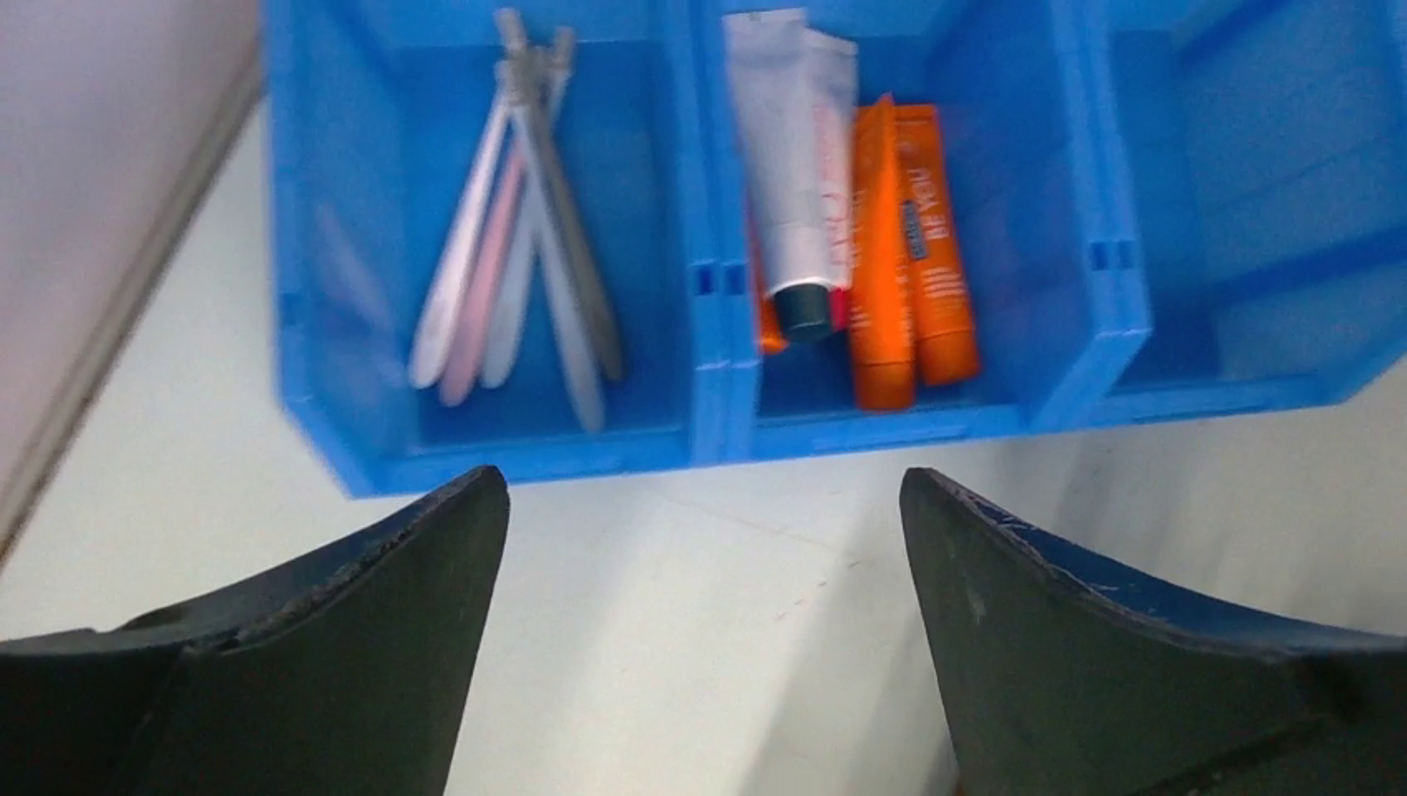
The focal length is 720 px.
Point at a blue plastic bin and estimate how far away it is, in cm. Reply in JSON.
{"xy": [1175, 131], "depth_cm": 40.2}
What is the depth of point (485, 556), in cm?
13.7
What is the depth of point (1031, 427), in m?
0.32
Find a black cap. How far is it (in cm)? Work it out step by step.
Position in the image: (803, 299)
Opposite edges: (800, 286), (808, 342)
Size in pixels = sqrt((808 - 800)^2 + (342 - 286)^2) = 57 px
Real size ≈ 2.6 cm
Distance from the camera = focal length * real size / size in pixels = 720 * 2.6 / 57 = 32.8 cm
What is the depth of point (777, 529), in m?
0.36
